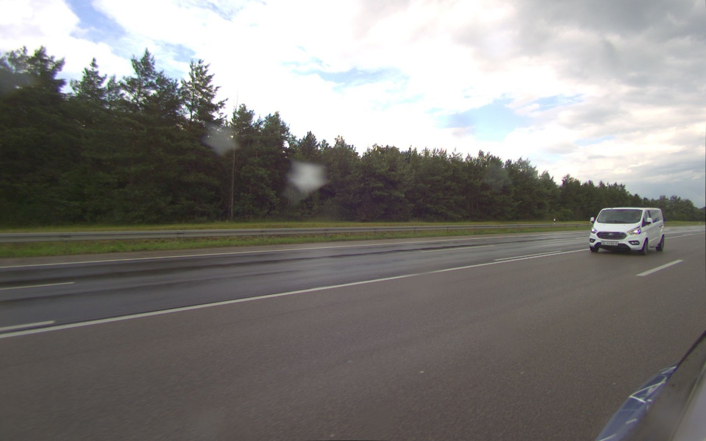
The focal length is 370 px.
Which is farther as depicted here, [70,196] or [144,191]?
[70,196]

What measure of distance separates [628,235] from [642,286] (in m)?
8.80

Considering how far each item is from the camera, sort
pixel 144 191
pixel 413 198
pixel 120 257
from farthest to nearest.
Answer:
pixel 413 198
pixel 144 191
pixel 120 257

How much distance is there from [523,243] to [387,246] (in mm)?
7976

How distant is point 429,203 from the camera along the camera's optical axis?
4103 centimetres

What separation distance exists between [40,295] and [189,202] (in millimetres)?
20234

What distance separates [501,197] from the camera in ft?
150

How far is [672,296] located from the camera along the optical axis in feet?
22.6

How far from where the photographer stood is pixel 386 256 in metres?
13.0

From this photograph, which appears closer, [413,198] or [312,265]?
[312,265]

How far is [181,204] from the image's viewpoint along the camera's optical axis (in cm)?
2593

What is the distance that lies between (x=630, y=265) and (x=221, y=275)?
39.8 feet

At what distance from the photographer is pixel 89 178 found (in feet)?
89.1

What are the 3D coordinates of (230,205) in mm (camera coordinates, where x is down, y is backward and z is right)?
(-818, -30318, -9826)

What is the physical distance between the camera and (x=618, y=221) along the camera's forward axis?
15603 mm

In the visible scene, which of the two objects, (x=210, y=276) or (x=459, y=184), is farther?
(x=459, y=184)

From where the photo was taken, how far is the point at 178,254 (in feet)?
43.6

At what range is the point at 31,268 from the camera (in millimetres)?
9854

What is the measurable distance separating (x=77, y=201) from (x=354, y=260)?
2379 centimetres

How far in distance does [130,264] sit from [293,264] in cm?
463

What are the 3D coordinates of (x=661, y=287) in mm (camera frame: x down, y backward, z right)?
(1469, -7846, 6740)

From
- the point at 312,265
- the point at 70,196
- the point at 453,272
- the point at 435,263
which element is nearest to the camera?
the point at 453,272

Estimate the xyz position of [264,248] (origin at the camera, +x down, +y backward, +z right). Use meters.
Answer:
(1.36, -16.00, -3.65)
